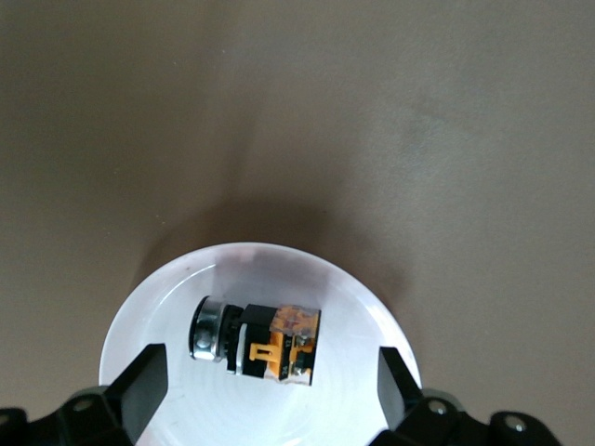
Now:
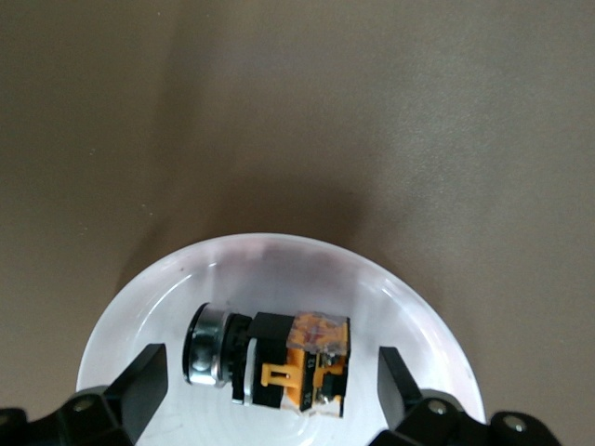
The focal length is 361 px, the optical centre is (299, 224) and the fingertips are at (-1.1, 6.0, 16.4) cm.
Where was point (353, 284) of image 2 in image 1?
[325, 284]
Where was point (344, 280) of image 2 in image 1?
[317, 280]
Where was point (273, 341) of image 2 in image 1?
[260, 326]
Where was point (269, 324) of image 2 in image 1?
[256, 314]
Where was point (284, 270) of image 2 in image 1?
[270, 271]
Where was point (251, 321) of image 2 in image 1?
[243, 310]
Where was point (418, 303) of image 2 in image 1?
[374, 300]
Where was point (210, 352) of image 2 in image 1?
[210, 334]
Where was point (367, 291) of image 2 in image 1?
[335, 289]
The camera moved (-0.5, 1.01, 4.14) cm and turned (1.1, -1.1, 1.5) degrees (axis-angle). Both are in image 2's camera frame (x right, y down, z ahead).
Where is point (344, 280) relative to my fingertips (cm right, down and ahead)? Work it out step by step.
Same point in image 1: (317, 280)
Lens distortion: small
Corrected for the turn = (317, 280) rotated by (-1.1, 1.1, -1.5) degrees = (326, 287)
Parallax in x = 326 - 344 = -18 px
Pixels from centre = 326 - 299 = 27 px
Depth = (focal length · move right - pixels from centre · move ahead) / parallax = (361 · (-0.5) - 27 · 4.14) / (-18) = (-180.5 - 111.78) / (-18) = -292.28 / (-18) = 16.2 cm
Right of the camera = (x - centre x) · depth / focal length = (344 - 299) · 16.2 / 361 = 2.0 cm
Down from the camera = (y - centre y) · depth / focal length = (280 - 224) · 16.2 / 361 = 2.5 cm
From the fingertips = (right, down, depth) - fingertips = (2.0, 2.5, 16.2) - (-1.1, 6.0, 16.4) = (3.1, -3.5, -0.2) cm
Would closing now pinch that exact spot? no
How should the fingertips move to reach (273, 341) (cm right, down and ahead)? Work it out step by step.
Same point in image 1: (260, 326)
Lens distortion: small
Corrected for the turn = (260, 326) rotated by (-1.1, 1.1, -1.5) degrees = (270, 334)
Parallax in y = 334 - 341 = -7 px, too small to triangulate
Depth ≈ 13.8 cm
Right of the camera = (x - centre x) · depth / focal length = (273 - 299) · 13.8 / 361 = -1.0 cm
Down from the camera = (y - centre y) · depth / focal length = (341 - 224) · 13.8 / 361 = 4.5 cm
From the fingertips = (right, down, depth) - fingertips = (-1.0, 4.5, 13.8) - (-1.1, 6.0, 16.4) = (0.1, -1.5, -2.6) cm
Would closing now pinch that exact spot? maybe
